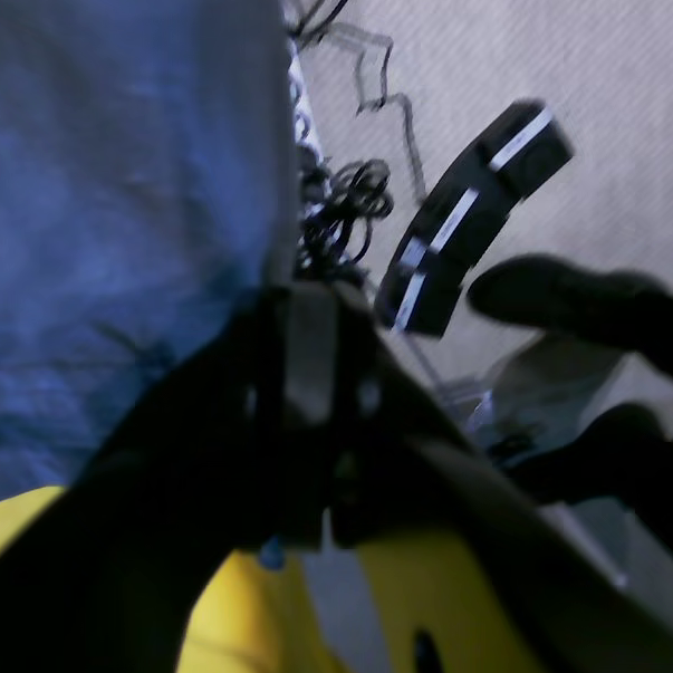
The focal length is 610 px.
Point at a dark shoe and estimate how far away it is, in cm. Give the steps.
Position in the image: (532, 291)
Endpoints: (558, 332), (571, 264)
Span in the image = sqrt((571 - 558)^2 + (332 - 264)^2) = 69 px
True span: about 11.0 cm
Distance from the camera = focal length * true span / span in the image = 610 * 11.0 / 69 = 97.2 cm
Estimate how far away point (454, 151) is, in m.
0.881
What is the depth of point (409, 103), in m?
0.843
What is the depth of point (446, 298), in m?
0.973
